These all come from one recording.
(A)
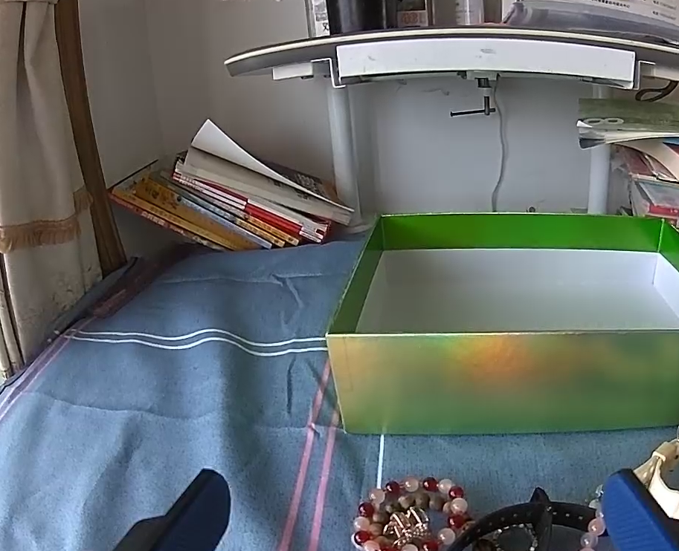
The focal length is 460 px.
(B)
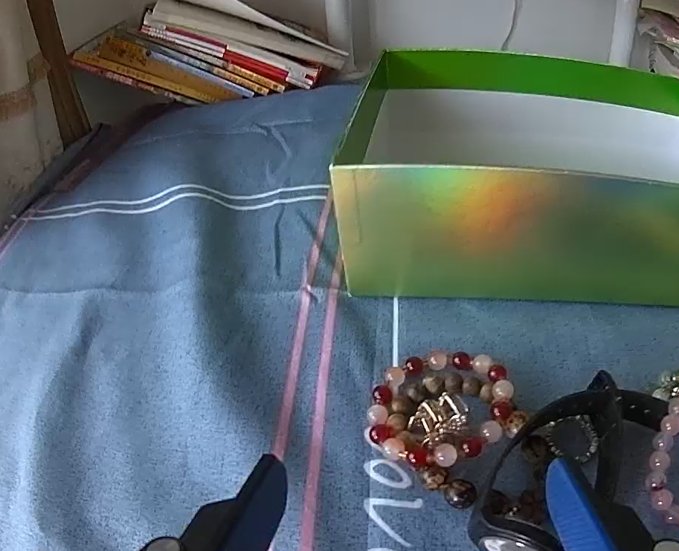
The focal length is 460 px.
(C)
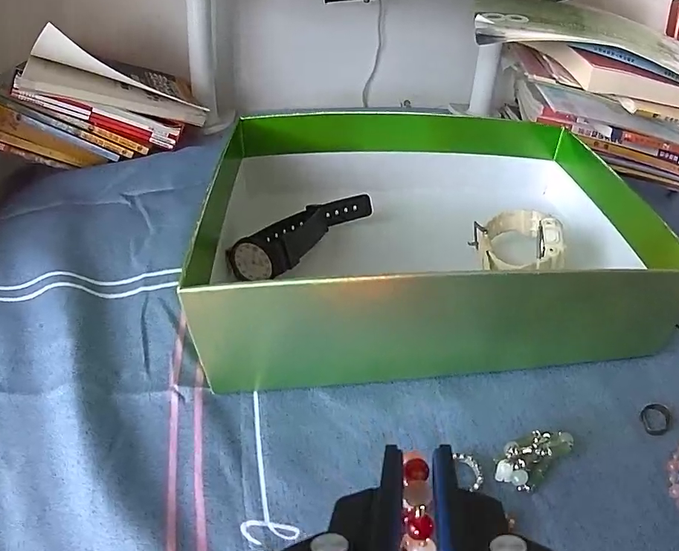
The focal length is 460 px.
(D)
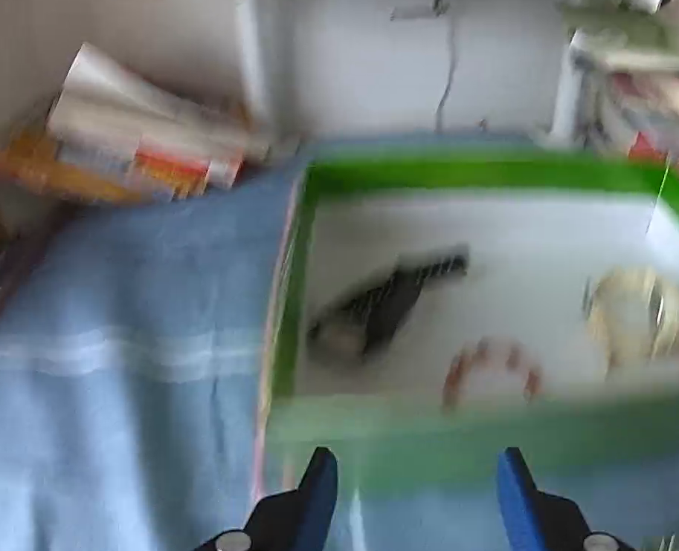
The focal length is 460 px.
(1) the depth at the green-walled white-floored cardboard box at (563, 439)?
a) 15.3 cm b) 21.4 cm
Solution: a
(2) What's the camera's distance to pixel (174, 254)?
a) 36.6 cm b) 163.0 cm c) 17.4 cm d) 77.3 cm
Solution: a
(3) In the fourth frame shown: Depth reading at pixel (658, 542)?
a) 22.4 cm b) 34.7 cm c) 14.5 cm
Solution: c
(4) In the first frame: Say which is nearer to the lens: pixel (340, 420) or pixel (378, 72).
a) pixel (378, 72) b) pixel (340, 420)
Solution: b
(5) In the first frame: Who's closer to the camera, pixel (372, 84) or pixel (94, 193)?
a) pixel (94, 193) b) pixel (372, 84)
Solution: a
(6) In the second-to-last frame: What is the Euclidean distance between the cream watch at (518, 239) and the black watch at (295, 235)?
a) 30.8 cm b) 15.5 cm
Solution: b
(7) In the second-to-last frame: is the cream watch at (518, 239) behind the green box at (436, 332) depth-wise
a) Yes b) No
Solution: a
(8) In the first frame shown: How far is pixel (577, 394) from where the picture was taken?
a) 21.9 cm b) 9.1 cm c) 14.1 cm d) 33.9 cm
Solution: a
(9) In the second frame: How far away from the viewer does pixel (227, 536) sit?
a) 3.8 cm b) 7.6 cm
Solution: b
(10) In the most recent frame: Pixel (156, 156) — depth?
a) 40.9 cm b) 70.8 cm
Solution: a
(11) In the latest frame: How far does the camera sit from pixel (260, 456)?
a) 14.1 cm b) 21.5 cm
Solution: b
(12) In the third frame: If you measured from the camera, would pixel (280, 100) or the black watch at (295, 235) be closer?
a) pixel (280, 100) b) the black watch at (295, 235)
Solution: b
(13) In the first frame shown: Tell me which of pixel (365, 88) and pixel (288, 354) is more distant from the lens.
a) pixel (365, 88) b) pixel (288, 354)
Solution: a
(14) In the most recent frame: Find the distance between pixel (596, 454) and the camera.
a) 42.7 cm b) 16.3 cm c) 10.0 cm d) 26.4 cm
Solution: b
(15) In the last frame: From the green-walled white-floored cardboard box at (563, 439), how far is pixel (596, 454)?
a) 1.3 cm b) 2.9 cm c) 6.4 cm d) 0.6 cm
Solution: b
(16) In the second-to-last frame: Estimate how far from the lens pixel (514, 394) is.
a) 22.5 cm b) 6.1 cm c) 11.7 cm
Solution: a
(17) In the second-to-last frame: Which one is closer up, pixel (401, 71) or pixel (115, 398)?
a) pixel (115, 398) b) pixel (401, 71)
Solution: a
